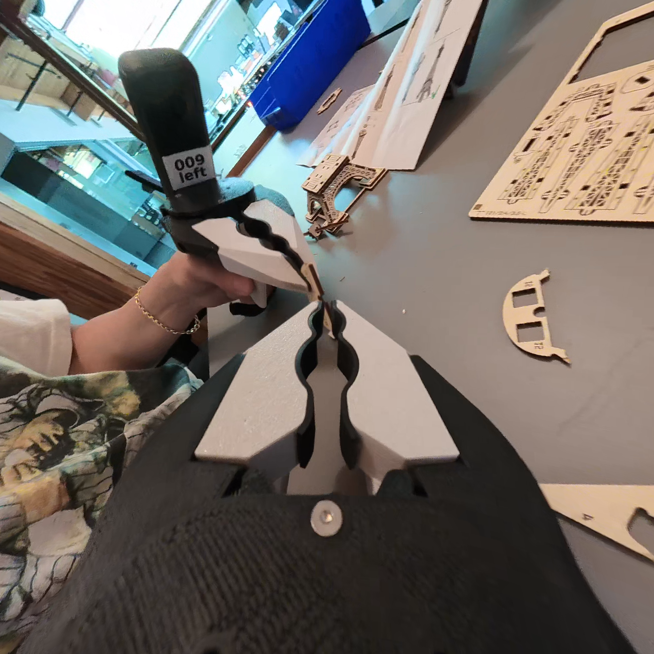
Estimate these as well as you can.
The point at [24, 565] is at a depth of 17.5 centimeters.
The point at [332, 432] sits 16.9 centimeters from the camera.
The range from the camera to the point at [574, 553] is 8.7 centimeters.
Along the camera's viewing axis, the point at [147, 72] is 16.4 centimeters out.
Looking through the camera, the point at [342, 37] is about 61.6 centimeters away.
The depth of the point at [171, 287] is 26.2 centimeters.
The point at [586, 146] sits 15.0 centimeters from the camera.
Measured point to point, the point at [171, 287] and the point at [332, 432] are 20.6 centimeters apart.
